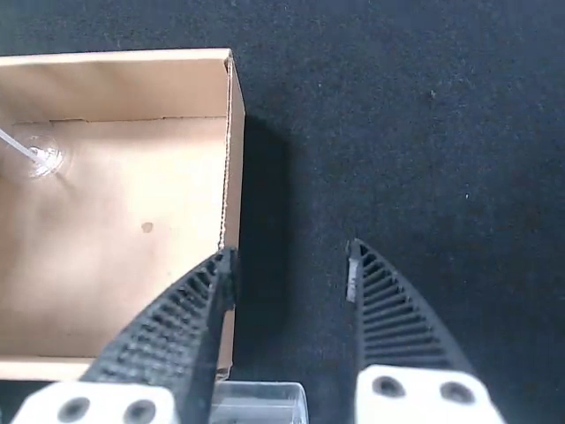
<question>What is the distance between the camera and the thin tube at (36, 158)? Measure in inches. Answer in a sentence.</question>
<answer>From where the picture was taken, the thin tube at (36, 158) is about 9.0 inches away.</answer>
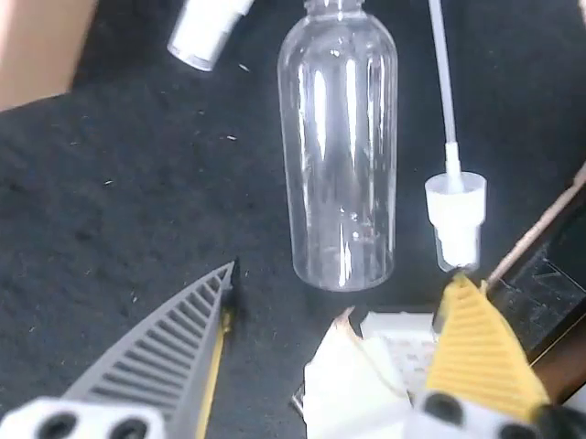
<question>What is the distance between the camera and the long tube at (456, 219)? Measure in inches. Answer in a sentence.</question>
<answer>From where the picture was taken, the long tube at (456, 219) is about 6.2 inches away.</answer>
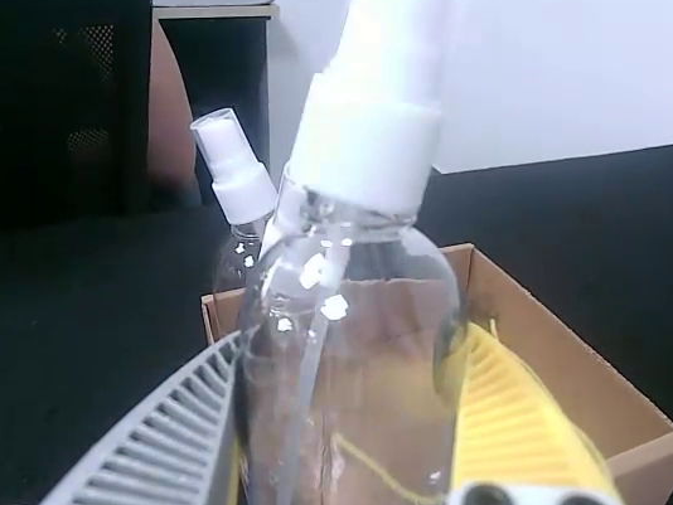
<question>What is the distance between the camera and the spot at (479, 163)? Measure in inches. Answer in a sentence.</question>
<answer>From where the picture was taken, the spot at (479, 163) is about 47.0 inches away.</answer>
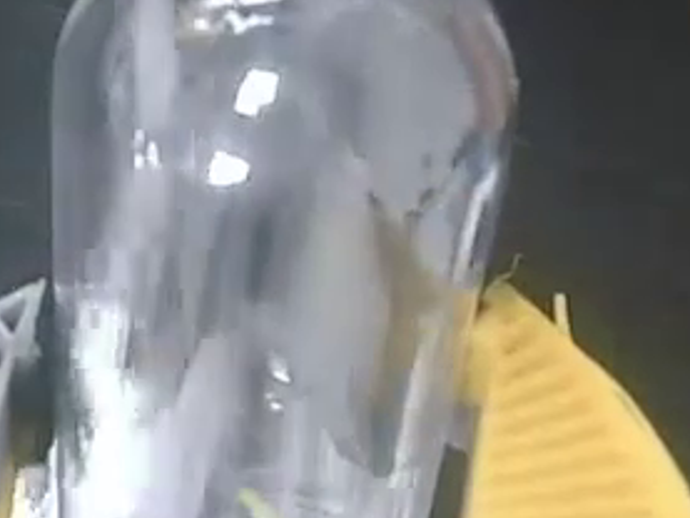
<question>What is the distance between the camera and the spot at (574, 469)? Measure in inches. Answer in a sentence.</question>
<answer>From where the picture was taken, the spot at (574, 469) is about 4.2 inches away.</answer>
